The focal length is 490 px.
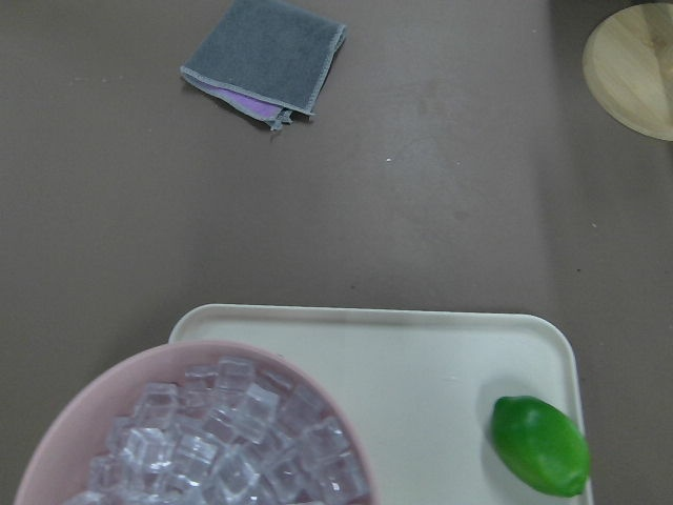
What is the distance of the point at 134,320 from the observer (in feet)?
1.306

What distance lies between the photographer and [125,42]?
492 mm

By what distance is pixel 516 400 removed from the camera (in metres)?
0.329

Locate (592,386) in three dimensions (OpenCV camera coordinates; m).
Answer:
(0.191, 0.102, 0.365)

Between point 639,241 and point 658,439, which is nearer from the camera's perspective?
point 658,439

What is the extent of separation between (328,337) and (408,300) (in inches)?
2.79

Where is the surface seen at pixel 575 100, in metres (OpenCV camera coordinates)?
(0.219, -0.139, 0.448)

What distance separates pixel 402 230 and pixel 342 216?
0.174 ft

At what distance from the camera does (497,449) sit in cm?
33.3

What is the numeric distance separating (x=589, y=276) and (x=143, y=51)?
466 millimetres

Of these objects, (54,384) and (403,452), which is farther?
(54,384)

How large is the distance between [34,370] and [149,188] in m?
0.176

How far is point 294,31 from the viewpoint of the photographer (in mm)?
476

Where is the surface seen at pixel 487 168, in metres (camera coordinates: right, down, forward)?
(0.132, -0.072, 0.429)

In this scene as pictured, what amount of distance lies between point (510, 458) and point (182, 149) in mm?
368

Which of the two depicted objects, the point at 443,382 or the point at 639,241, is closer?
the point at 443,382

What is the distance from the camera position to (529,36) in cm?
47.3

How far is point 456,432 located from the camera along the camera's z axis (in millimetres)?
357

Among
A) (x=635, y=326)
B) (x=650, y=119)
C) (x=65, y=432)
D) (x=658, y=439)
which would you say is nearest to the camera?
(x=65, y=432)

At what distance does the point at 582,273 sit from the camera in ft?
1.294

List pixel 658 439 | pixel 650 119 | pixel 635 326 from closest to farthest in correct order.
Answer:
pixel 658 439
pixel 635 326
pixel 650 119

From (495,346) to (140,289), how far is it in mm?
292

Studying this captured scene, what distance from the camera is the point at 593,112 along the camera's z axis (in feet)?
1.456
